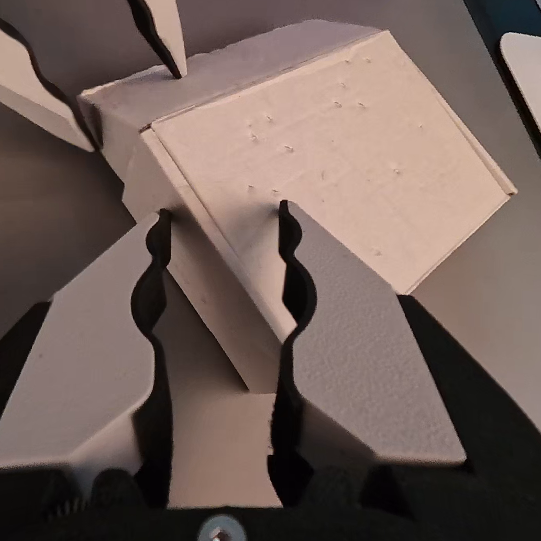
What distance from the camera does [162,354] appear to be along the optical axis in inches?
3.20

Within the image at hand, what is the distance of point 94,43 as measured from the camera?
0.203 m

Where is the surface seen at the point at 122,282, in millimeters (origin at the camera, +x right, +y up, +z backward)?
(-35, -3, -96)

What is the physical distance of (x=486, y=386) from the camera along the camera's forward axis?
0.260 feet

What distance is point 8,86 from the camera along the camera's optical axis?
0.127 meters

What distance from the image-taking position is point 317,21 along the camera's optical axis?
0.741 ft

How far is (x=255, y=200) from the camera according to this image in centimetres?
15.1

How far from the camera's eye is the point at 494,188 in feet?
0.709

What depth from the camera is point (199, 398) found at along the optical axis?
0.176m

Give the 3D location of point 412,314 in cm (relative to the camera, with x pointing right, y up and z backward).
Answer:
(3.0, -0.9, -9.4)

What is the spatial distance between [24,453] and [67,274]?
0.384 feet

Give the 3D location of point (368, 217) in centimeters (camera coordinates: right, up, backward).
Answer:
(3.8, 2.2, -17.3)

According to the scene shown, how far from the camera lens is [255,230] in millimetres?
149
